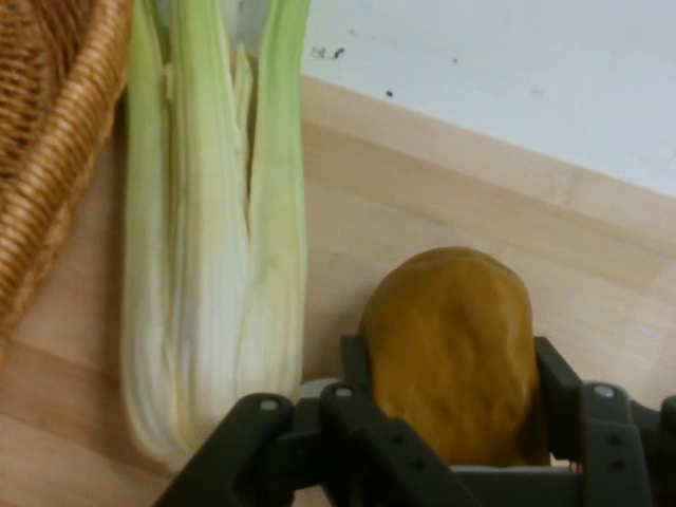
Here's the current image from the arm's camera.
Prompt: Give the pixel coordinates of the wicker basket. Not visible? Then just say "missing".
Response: (48, 138)

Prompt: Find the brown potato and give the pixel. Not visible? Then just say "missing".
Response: (454, 353)

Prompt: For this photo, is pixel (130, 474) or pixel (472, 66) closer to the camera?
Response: pixel (130, 474)

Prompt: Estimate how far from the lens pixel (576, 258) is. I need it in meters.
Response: 0.244 meters

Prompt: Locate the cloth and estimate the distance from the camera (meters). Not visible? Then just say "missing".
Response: missing

